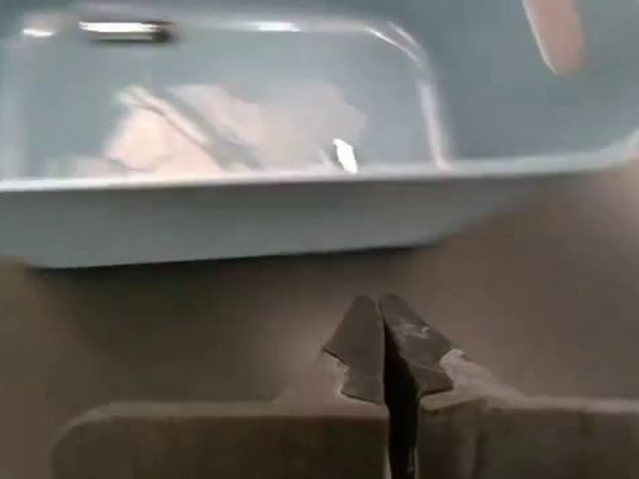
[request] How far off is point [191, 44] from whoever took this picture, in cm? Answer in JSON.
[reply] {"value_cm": 25}
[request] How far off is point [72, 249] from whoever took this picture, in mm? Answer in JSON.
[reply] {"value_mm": 156}
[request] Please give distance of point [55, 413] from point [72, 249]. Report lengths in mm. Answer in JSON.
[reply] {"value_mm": 77}
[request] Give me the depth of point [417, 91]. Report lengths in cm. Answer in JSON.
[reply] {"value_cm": 27}
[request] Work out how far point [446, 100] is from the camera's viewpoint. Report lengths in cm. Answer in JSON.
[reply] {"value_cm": 26}
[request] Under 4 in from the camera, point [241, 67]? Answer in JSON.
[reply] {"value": false}
